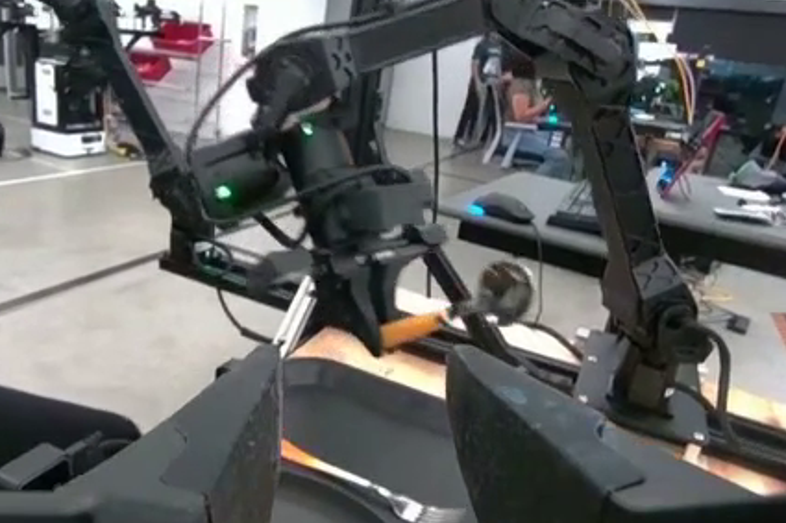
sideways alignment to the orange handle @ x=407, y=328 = right: 0.07 m
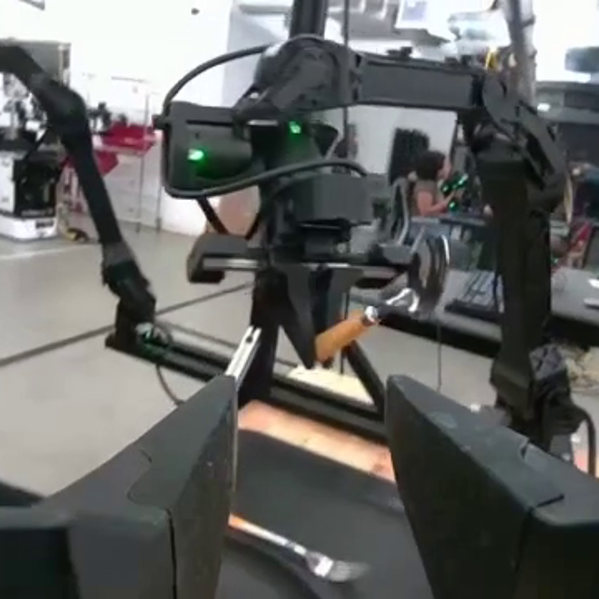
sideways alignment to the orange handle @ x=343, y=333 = right: 0.05 m
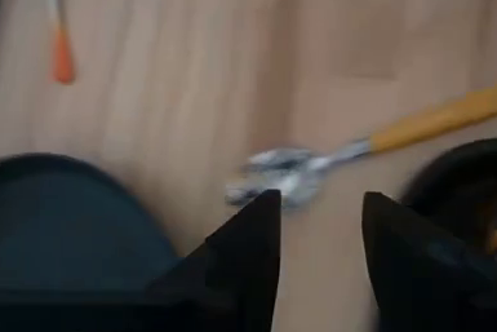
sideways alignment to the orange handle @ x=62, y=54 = left: 0.19 m
